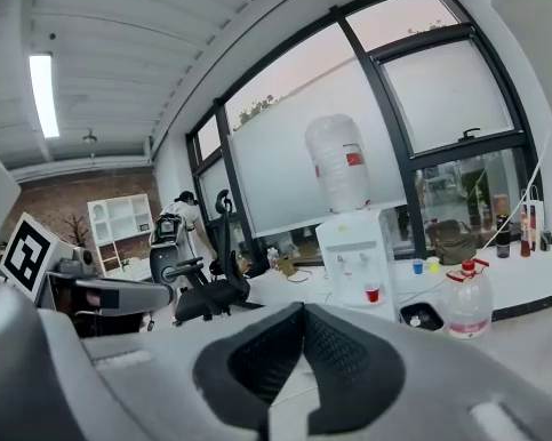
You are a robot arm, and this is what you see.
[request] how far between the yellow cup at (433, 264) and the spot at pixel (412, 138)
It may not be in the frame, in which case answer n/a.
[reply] 2.8 feet
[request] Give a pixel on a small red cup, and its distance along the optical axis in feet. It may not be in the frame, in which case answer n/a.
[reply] (374, 293), 2.1 feet
